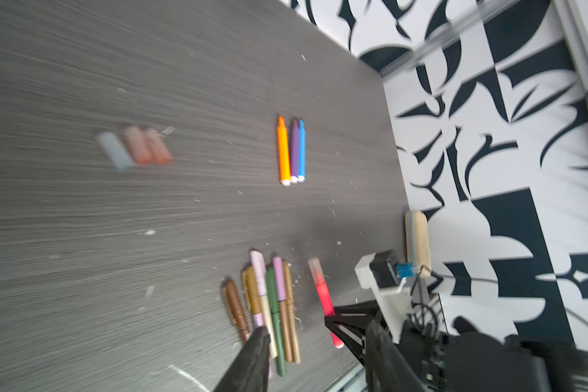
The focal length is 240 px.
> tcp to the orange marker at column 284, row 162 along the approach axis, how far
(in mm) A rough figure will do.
335
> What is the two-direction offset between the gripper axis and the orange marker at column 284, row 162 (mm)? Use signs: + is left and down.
(48, 36)
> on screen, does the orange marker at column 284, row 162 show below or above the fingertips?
above
